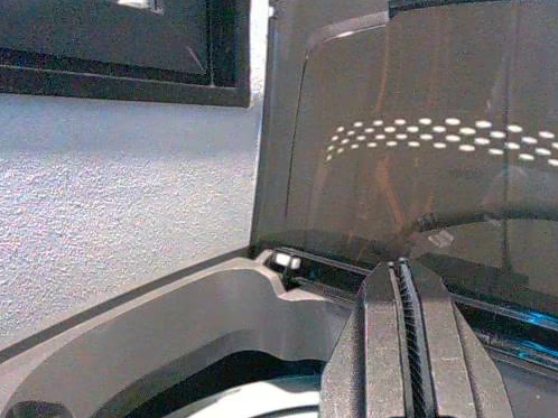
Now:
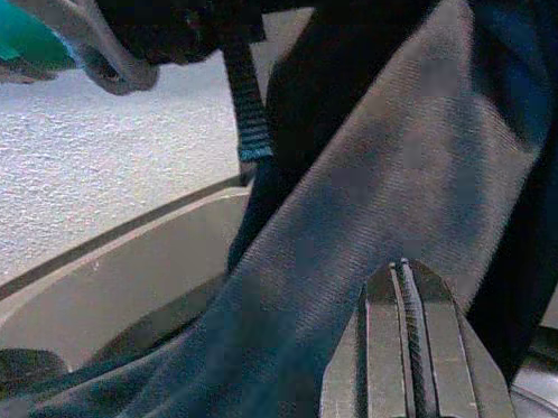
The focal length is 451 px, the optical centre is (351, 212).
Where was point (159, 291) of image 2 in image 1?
[161, 350]
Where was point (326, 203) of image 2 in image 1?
hidden
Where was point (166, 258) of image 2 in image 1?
[172, 319]
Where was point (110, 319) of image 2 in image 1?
[114, 373]
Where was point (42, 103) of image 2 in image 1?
[83, 157]
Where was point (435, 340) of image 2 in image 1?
on the gripper
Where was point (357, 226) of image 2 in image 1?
hidden
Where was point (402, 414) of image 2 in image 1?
on the gripper
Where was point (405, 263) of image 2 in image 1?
on the gripper
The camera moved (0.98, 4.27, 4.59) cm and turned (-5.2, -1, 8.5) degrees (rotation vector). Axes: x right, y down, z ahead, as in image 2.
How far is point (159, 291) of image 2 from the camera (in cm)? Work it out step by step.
In image 1: (161, 350)
Lens distortion: small
With the camera's turn undone = (161, 350) rotated by (5.2, 1, -8.5) degrees = (194, 331)
Disparity in y = 331 - 291 = 40 px
Pixels from centre = 331 - 212 = 119 px
Depth = (focal length * move down - pixels from centre * move ahead) / disparity = (451 * 4.27 - 119 * 4.59) / 40 = (1925.77 - 546.21) / 40 = 1379.56 / 40 = 34.5 cm
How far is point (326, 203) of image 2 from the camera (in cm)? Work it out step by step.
In image 1: hidden, so can't triangulate
Estimated depth: about 12.7 cm
